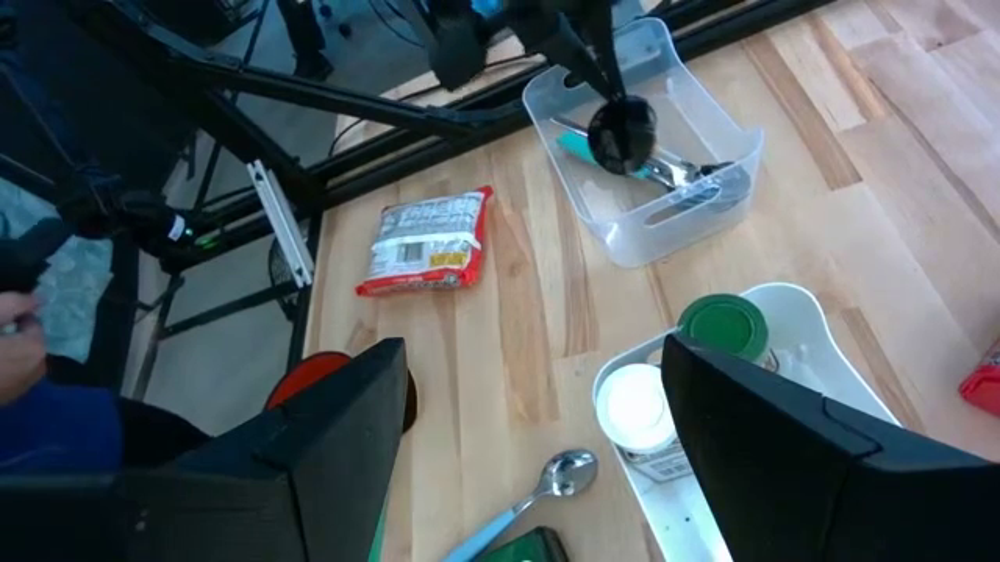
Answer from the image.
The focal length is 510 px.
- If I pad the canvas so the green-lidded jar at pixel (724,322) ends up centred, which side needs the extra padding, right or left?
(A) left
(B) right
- B
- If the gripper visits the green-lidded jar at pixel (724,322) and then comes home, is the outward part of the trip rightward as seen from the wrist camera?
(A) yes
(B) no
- A
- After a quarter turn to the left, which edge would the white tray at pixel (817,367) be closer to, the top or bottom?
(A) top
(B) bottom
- A
